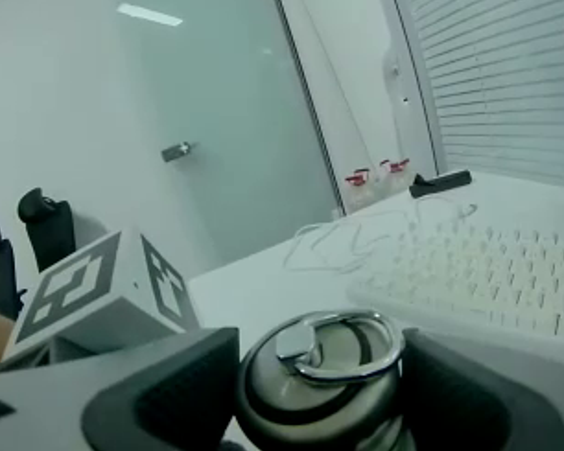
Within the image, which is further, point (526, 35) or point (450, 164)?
point (450, 164)

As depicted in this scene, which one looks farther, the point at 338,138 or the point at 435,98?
the point at 338,138

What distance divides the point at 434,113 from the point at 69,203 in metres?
1.938

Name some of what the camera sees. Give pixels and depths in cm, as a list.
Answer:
- green metal drink bottle [319, 376]: 8.3 cm

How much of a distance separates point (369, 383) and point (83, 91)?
75.96 inches

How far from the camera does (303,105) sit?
1.481 m

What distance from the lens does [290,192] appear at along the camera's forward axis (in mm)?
1655

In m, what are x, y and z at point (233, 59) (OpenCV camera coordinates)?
(-0.285, -0.900, 1.370)

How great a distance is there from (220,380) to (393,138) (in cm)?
212.9

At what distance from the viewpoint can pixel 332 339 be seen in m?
0.098

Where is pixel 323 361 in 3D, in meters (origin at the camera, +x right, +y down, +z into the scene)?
(0.013, 0.047, 0.090)

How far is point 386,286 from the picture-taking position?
25.7 cm

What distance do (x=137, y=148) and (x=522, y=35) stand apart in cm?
173.4

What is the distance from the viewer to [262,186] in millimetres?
1635

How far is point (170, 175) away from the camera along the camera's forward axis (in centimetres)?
157.8

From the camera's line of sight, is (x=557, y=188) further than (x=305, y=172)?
No

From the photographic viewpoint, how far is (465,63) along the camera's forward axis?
1.367ft

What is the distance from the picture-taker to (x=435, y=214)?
0.400 metres
